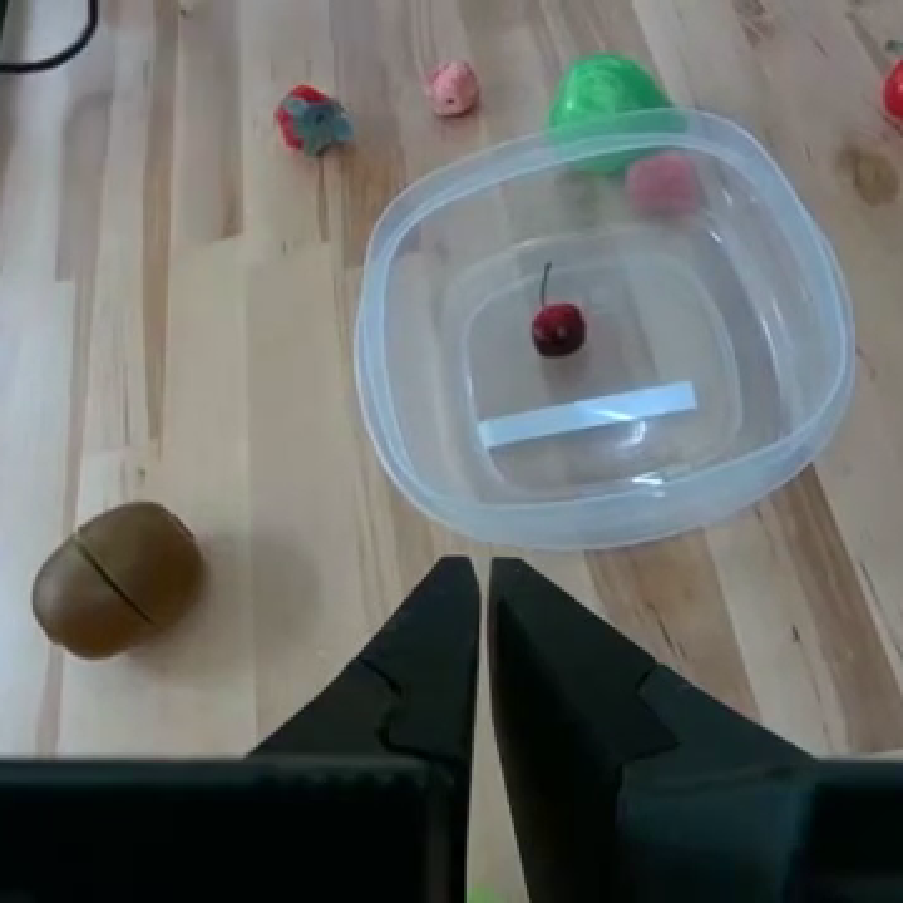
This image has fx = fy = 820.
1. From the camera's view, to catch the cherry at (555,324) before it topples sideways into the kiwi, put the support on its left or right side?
left
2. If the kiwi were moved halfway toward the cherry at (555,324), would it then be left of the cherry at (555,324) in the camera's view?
yes
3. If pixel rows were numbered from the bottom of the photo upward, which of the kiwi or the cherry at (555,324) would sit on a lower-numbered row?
the kiwi
